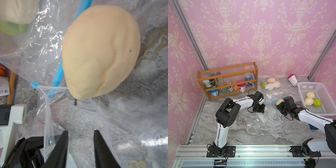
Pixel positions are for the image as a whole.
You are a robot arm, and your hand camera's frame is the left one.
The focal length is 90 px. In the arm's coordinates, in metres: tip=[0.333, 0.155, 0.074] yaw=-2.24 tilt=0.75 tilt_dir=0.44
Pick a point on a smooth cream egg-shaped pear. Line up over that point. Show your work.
Smooth cream egg-shaped pear: pixel (101, 50)
Going straight down, the gripper lands at: (107, 113)
Offset right in the picture ≈ 0.017 m (measured in the arm's xy plane; from this camera angle, the point appears left of the landing spot)
Offset up in the picture ≈ 0.077 m
Picture right, in the arm's axes = (cos(yaw), sin(yaw)) = (cos(-2.24), sin(-2.24)) = (-0.620, -0.784)
Picture up, in the arm's axes = (-sin(yaw), cos(yaw)) = (0.784, -0.620)
Move = offset right × picture right + offset up × picture up = 0.017 × (-0.620, -0.784) + 0.077 × (0.784, -0.620) = (0.050, -0.061) m
New position = tip + move = (0.333, 0.155) + (0.050, -0.061) = (0.383, 0.094) m
Length of the move = √(0.050² + (-0.061)²) = 0.079 m
Lined up before moving (within 0.02 m)? 0.079 ≥ 0.02, so no
